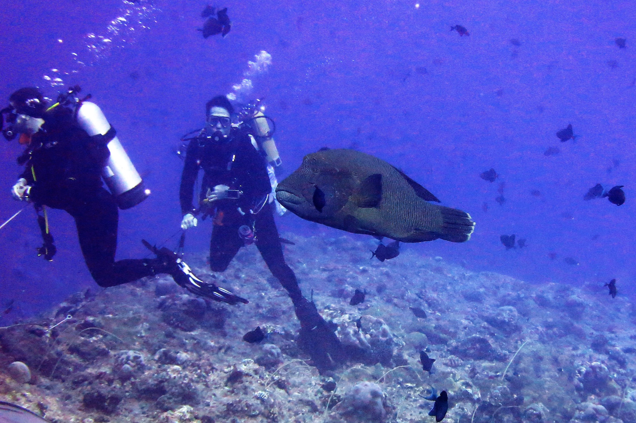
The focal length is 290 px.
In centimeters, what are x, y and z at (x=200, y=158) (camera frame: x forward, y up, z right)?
(654, 121, -266)

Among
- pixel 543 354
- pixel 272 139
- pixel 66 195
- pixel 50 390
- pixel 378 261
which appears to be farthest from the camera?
pixel 378 261

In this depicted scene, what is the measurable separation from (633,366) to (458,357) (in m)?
9.49

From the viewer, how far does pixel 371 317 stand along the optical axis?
7.88 m

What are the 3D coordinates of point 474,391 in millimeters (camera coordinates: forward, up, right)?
(6012, -3742, 3250)

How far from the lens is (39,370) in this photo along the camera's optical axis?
4.15 meters

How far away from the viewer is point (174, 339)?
552cm

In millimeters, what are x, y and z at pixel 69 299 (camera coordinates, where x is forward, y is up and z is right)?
(8852, -2697, -7618)

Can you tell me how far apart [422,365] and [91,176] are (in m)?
7.43

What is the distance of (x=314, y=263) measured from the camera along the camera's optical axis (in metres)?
16.5

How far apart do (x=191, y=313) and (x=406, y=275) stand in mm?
14133

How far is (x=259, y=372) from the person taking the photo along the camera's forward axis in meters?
5.13

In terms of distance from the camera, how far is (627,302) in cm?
2361

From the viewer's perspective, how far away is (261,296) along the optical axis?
10.3 metres

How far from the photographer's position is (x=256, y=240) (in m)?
6.47

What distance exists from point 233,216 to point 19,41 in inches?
3936

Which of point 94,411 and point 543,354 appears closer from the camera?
point 94,411

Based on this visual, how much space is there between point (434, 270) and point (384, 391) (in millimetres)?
17147

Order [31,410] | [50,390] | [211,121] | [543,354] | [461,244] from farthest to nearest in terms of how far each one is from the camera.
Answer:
[461,244], [543,354], [211,121], [50,390], [31,410]

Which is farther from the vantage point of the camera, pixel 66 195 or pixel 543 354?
pixel 543 354

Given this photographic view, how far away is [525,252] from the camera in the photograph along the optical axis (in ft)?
184

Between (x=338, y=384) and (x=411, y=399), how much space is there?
149 cm

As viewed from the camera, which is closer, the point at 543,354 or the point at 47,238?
the point at 47,238
